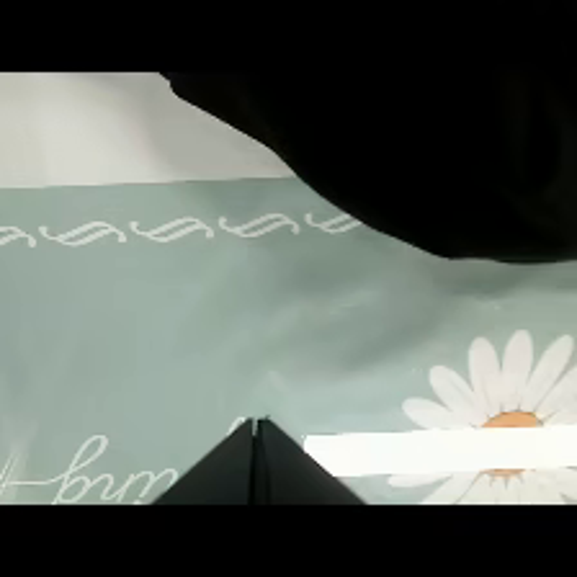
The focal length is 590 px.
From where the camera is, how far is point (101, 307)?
26.5 cm

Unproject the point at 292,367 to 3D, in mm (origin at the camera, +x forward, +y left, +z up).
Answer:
(286, -20, -23)

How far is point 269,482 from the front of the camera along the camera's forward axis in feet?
0.52

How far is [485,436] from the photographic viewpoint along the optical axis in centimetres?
31.3

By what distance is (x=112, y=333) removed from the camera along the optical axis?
0.888ft

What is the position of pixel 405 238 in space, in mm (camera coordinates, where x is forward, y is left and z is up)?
(261, -69, 36)

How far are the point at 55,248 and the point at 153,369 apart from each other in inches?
2.80

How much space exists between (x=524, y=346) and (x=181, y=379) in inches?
6.70

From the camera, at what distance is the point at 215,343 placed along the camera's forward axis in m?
0.28

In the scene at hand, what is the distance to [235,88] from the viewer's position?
0.760 feet

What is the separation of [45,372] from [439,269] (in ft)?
0.62

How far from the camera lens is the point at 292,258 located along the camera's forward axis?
10.43 inches

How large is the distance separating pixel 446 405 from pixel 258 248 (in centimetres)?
13.0

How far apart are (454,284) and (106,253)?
0.16m

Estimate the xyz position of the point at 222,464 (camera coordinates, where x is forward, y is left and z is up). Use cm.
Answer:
(15.3, 0.7, -3.7)

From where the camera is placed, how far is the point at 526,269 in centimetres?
27.8

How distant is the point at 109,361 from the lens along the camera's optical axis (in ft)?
0.91

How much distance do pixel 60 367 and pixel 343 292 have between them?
0.14 m
